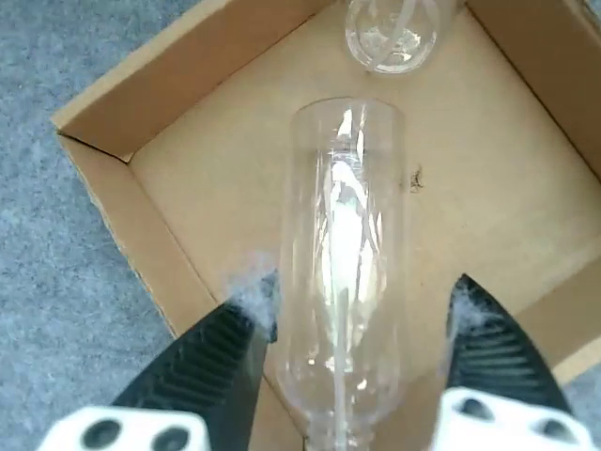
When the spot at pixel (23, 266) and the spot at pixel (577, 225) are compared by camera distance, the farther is the spot at pixel (23, 266).
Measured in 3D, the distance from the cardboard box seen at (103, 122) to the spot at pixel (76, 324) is nine centimetres.
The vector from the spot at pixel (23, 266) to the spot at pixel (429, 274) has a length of seventeen centimetres.
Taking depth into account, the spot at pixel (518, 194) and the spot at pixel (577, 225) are two centimetres apart.
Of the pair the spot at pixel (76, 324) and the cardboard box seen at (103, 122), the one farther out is the spot at pixel (76, 324).
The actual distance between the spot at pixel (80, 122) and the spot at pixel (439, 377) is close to fifteen centimetres.
